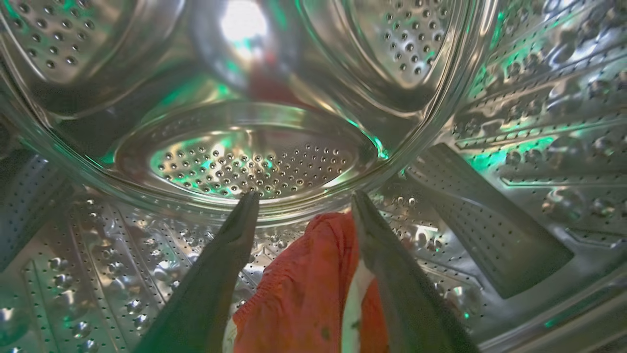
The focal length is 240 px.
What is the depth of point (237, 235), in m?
0.08
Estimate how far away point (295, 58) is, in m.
0.26
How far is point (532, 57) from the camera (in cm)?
20.3
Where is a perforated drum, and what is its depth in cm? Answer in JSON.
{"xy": [255, 166], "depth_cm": 33.8}
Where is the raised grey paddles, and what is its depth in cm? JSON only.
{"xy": [490, 230], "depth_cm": 18.8}
